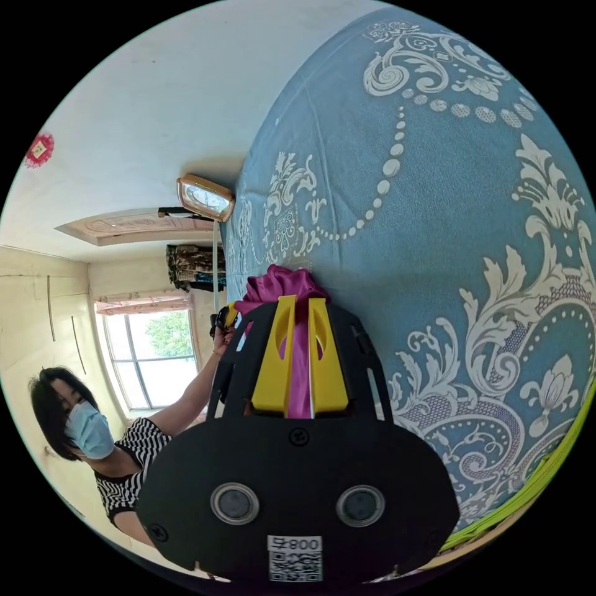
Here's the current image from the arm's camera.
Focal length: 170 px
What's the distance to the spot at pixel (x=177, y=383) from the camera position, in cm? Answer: 333 cm
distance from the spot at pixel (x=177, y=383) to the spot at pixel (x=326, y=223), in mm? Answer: 4776 mm
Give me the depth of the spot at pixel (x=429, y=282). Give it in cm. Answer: 12 cm
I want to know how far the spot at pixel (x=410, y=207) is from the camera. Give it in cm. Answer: 13 cm
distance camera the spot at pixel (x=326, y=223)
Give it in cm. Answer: 25 cm
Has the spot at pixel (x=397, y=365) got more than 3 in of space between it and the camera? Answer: Yes
